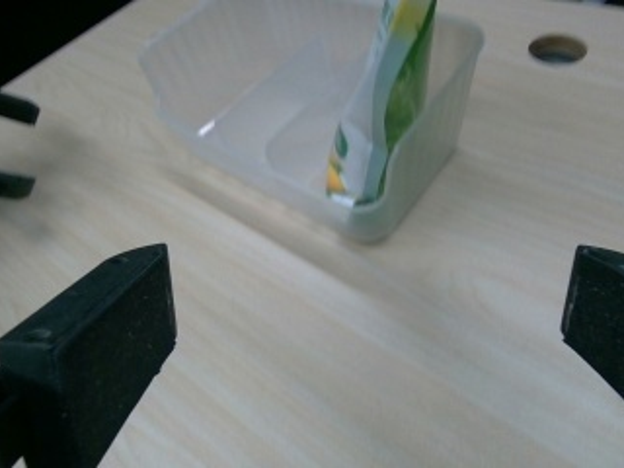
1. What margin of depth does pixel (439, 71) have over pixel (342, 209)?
44 millimeters
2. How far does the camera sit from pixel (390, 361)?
247 millimeters
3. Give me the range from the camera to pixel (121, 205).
371 millimeters
